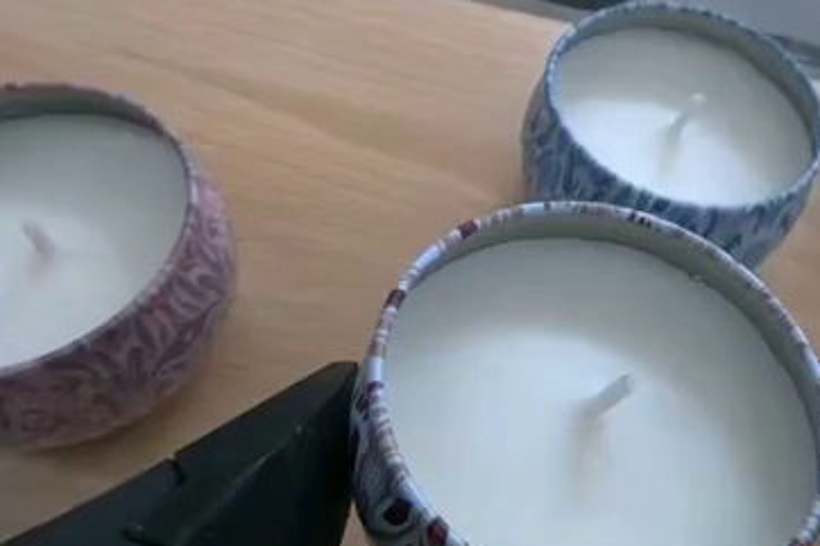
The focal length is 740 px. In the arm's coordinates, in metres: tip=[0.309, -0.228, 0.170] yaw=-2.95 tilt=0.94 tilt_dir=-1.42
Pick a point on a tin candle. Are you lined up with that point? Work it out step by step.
Tin candle: at (592, 449)
Spot straight below the gripper: (593, 389)
Error right in the image ≈ -0.003 m
Error up in the image ≈ -0.015 m
Image right, in the arm's axes = (cos(yaw), sin(yaw)) = (cos(-2.95), sin(-2.95)) = (-0.982, -0.190)
Image up, in the arm's axes = (-sin(yaw), cos(yaw)) = (0.190, -0.982)
Move = error right · image right + error up · image up = -0.003 · (-0.982, -0.190) + (-0.015) · (0.190, -0.982) = (0.000, 0.015) m
Goal = tip + move = (0.309, -0.228) + (0.000, 0.015) = (0.309, -0.213) m
Distance to move = √(0.000² + 0.015²) = 0.015 m
Lined up (within 0.02 m)? 0.015 < 0.02, so yes
